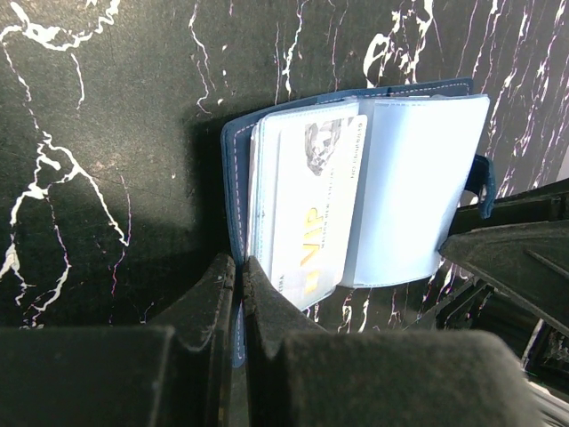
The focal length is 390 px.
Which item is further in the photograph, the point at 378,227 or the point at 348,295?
the point at 348,295

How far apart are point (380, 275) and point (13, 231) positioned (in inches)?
6.48

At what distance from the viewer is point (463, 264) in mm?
205

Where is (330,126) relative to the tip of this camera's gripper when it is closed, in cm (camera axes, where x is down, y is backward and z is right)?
(-5.3, -0.7, 3.6)

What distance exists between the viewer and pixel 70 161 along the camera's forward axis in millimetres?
98

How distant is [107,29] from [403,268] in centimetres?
17.1

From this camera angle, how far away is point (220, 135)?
0.132m

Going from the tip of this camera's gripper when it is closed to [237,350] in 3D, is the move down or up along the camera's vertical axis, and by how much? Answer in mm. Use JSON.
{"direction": "down", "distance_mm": 36}

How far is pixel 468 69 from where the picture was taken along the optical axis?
263mm

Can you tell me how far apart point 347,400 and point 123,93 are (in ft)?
0.328

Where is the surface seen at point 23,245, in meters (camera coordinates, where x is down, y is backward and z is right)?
(0.008, -0.095, -0.069)

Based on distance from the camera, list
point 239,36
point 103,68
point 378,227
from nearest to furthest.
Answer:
point 103,68 → point 239,36 → point 378,227

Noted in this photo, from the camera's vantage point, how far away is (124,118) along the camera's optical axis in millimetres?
105

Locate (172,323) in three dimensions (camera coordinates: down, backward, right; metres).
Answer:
(0.023, -0.079, -0.024)

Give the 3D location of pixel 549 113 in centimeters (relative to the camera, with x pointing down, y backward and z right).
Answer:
(-11.0, -45.4, 29.1)

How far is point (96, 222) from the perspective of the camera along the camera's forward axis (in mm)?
108

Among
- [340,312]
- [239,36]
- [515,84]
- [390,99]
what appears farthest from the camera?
[515,84]

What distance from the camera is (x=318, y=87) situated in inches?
6.38

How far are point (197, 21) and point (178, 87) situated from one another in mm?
20

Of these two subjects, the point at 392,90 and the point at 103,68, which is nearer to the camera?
the point at 103,68

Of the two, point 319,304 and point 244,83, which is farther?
point 319,304

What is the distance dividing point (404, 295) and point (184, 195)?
0.230 metres

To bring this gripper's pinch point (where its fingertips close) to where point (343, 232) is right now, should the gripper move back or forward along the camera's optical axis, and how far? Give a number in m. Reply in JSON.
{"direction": "forward", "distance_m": 0.041}

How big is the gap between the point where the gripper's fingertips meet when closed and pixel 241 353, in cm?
4.1

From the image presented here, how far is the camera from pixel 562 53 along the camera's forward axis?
0.412 meters

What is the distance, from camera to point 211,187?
13.6 cm

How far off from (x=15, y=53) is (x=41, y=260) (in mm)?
53
